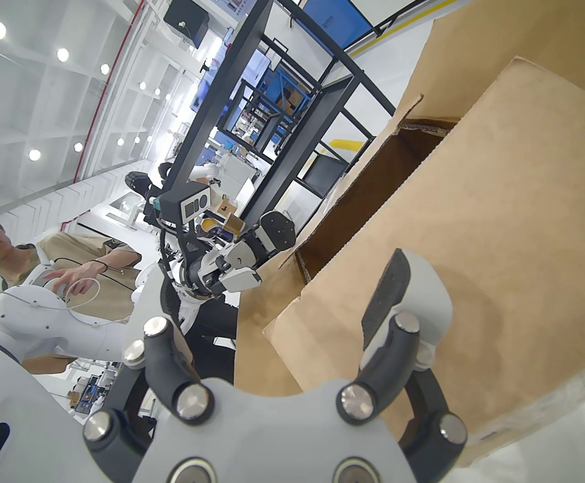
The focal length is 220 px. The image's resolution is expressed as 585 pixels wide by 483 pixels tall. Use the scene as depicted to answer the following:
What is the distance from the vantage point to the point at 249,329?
0.30m

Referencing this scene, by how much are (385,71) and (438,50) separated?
250.1 cm

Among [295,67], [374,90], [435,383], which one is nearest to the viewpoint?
[435,383]

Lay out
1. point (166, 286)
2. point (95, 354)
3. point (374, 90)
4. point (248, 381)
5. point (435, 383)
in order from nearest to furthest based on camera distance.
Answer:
1. point (435, 383)
2. point (166, 286)
3. point (248, 381)
4. point (95, 354)
5. point (374, 90)

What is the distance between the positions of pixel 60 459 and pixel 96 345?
21.6cm

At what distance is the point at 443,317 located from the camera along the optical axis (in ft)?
0.25

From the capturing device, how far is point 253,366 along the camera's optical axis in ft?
0.83

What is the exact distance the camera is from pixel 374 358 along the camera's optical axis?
70 millimetres

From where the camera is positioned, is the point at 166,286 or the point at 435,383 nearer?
the point at 435,383

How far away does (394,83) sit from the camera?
184.1cm

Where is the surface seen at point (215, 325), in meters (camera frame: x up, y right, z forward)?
(-0.320, -0.266, 0.847)

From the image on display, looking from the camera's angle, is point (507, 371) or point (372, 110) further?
point (372, 110)

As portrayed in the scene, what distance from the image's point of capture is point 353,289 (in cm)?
15.0

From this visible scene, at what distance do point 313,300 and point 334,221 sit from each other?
0.589ft

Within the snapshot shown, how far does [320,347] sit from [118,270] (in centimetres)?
91.9

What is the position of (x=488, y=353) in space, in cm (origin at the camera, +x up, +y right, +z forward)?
(-4.9, 9.2, 9.3)

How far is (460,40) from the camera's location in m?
0.20

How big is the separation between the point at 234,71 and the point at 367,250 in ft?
2.74

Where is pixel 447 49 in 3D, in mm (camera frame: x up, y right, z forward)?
(212, 177, 215)

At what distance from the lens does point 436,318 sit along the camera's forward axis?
0.08 m

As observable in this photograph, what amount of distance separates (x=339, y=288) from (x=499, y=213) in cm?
10.0

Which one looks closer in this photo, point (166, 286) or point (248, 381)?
point (166, 286)

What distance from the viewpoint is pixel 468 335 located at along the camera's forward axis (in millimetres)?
99
